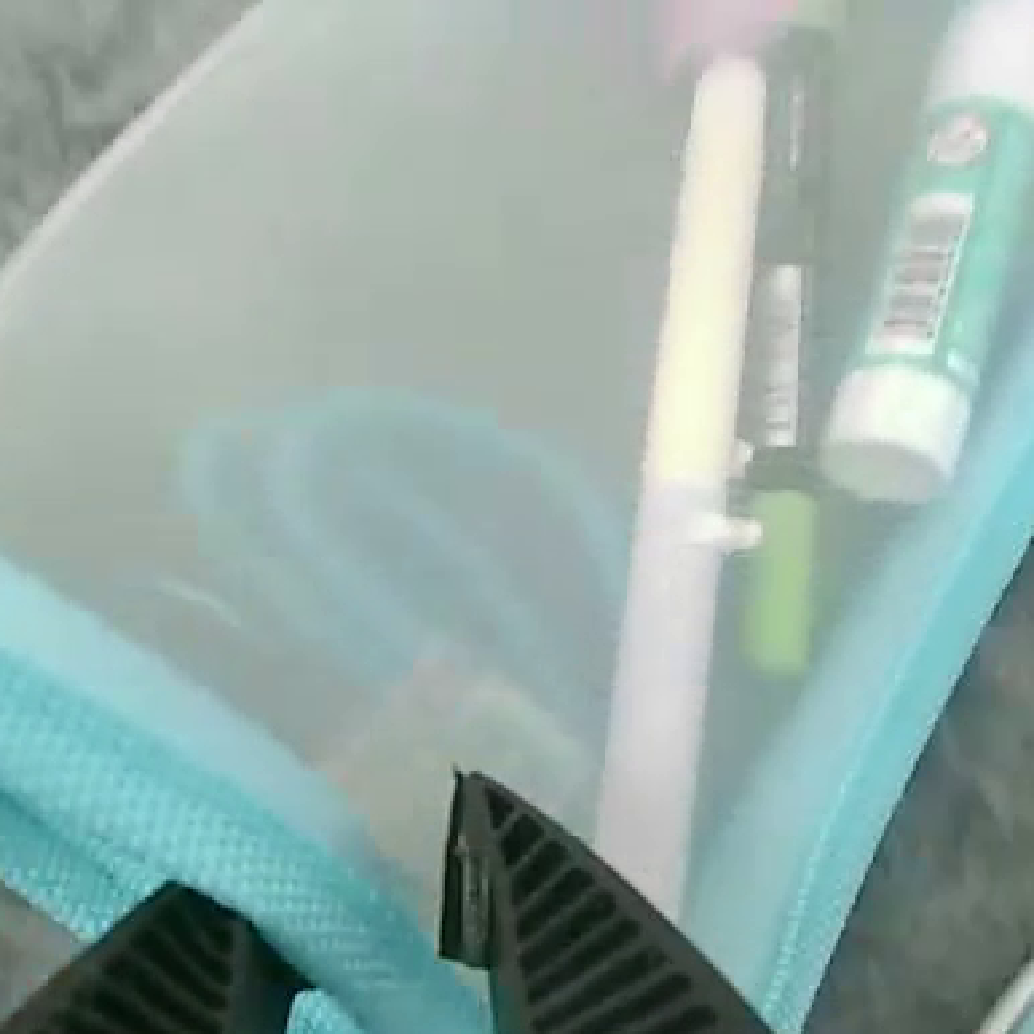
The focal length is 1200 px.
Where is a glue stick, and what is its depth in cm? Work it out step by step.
Position in the image: (949, 245)
Edge pixels: (892, 230), (1008, 263)
Size in pixels = sqrt((1008 - 892)**2 + (263 - 230)**2) = 121 px
Physical size ~ 2.1 cm
Depth = focal length * physical size / size in pixels = 1200 * 2.1 / 121 = 20.8 cm
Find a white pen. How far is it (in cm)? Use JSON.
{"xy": [687, 534], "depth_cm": 18.6}
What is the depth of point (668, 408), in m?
0.193
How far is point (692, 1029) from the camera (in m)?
0.096
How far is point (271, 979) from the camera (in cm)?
11.2
